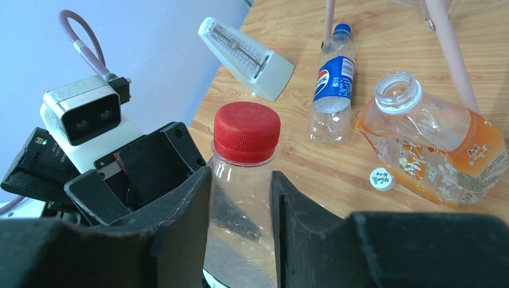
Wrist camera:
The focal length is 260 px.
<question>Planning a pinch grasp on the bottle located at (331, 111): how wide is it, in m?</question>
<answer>0.056 m</answer>
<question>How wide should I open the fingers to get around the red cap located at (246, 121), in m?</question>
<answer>0.030 m</answer>
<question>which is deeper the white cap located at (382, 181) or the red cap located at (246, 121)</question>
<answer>the white cap</answer>
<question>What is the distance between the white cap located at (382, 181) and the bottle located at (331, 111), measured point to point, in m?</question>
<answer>0.125 m</answer>
